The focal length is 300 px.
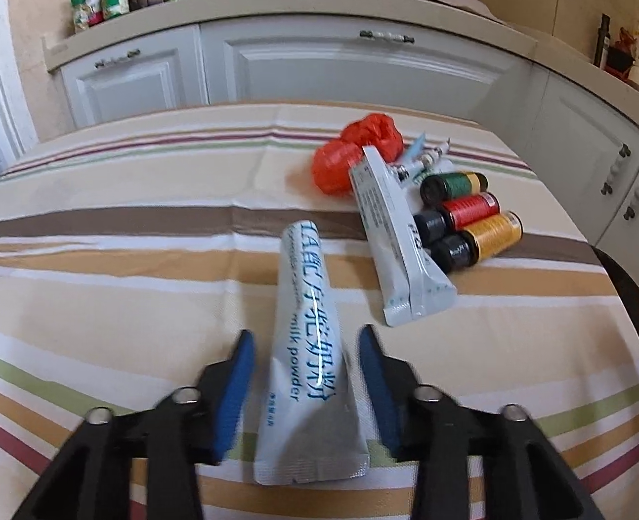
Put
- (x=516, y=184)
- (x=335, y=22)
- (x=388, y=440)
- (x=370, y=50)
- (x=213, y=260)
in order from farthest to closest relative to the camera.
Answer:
(x=370, y=50)
(x=335, y=22)
(x=516, y=184)
(x=213, y=260)
(x=388, y=440)

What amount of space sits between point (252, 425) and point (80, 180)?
28.4cm

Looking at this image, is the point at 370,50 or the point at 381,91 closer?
the point at 370,50

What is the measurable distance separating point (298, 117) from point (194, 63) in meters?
0.406

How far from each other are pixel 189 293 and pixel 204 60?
0.607 meters

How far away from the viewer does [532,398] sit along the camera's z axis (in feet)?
0.363

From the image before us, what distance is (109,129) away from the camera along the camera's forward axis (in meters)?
0.316

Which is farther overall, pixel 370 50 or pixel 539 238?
pixel 370 50

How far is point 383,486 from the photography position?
89 mm

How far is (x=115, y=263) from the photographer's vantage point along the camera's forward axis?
156 millimetres

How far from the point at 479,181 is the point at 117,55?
2.400 ft

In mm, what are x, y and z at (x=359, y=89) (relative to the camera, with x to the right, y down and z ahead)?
(94, -381, 602)

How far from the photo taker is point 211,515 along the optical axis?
0.076 m

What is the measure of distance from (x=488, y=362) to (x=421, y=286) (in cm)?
5.2

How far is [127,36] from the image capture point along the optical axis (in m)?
0.417

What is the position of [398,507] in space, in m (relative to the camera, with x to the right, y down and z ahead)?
(0.031, 0.092, 0.083)

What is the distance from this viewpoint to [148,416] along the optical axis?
6.6 cm

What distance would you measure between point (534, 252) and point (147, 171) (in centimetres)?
32.3

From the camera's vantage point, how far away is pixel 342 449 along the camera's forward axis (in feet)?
0.305

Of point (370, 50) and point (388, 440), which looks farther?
point (370, 50)

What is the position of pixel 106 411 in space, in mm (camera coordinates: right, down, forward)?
(-57, 41, 59)

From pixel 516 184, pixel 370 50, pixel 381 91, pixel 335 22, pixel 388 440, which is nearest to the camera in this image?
pixel 388 440

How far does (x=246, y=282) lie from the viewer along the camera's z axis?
0.153 m
